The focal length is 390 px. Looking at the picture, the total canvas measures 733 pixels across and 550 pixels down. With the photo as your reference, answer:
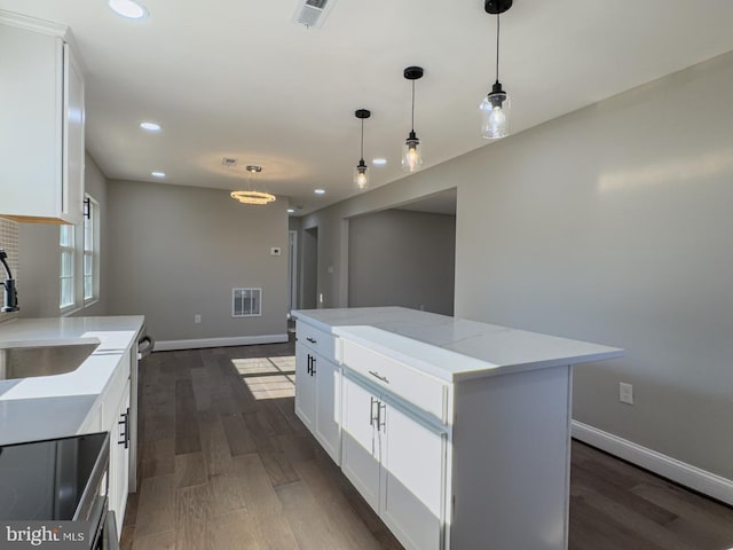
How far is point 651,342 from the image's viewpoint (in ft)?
8.04

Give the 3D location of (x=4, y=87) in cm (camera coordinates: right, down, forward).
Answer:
(-172, -89, 186)

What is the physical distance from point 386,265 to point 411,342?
575 cm

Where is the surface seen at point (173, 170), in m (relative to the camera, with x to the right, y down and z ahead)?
(-2.37, -1.29, 4.80)

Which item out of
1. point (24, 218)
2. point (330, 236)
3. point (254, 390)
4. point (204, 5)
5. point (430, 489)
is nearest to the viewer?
point (430, 489)

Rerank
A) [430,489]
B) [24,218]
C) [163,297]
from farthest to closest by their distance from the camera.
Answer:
[163,297]
[24,218]
[430,489]

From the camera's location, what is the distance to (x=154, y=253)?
18.4 feet

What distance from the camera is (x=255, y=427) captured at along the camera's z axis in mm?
3033

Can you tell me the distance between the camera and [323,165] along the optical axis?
4.53 meters

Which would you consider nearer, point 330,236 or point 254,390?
point 254,390

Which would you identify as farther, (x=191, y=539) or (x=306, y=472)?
(x=306, y=472)

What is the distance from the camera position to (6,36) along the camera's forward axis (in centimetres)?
187

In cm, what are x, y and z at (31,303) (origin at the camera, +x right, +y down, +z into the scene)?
(-223, 19, 260)

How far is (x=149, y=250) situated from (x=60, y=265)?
2464mm

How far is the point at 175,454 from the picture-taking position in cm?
262

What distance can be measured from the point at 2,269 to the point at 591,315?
371cm

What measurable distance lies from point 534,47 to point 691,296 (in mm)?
1671

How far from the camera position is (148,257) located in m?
5.57

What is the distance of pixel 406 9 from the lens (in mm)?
1787

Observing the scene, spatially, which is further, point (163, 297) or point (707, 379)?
point (163, 297)

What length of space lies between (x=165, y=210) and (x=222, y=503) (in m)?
4.71

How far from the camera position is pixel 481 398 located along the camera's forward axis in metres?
1.41

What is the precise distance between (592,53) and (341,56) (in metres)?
1.37
